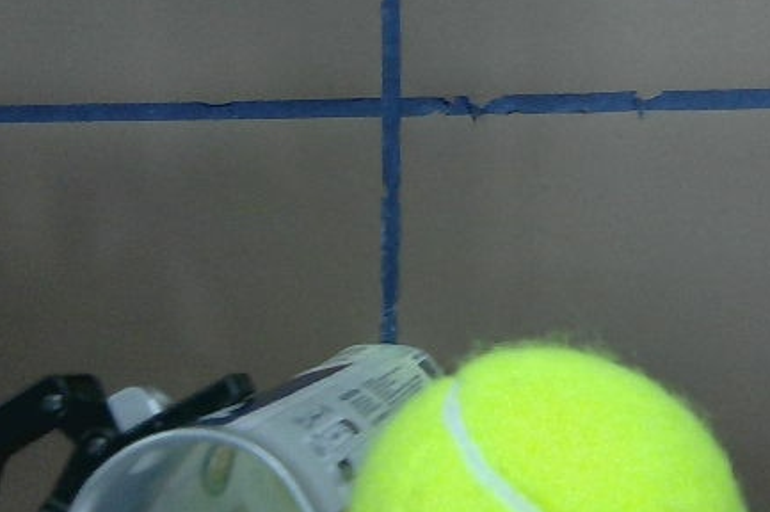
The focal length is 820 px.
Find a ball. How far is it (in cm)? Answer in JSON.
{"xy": [546, 457], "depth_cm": 13.6}
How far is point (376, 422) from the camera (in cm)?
28.0
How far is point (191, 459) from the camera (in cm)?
24.0
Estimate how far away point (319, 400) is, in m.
0.27
